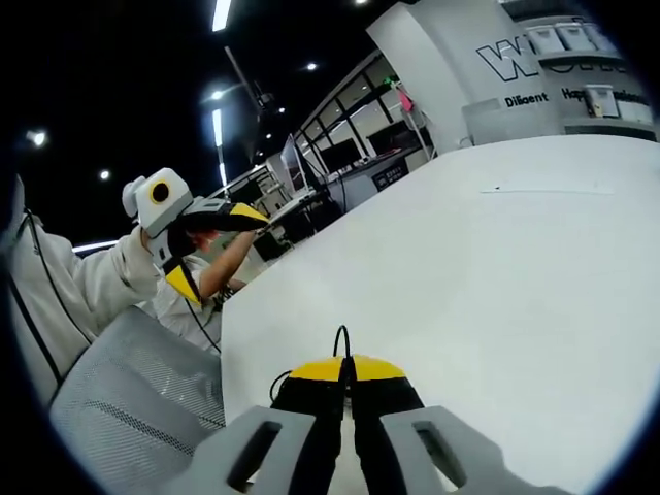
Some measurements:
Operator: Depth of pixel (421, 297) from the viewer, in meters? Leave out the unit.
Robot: 0.226
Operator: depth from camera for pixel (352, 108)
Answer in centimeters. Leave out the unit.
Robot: 359.2
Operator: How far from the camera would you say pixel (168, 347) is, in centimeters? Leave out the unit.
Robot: 24.7
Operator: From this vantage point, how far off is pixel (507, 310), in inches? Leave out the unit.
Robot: 5.7
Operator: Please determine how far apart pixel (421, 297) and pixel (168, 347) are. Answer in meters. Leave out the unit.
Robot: 0.380
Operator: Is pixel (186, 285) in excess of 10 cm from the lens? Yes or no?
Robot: yes
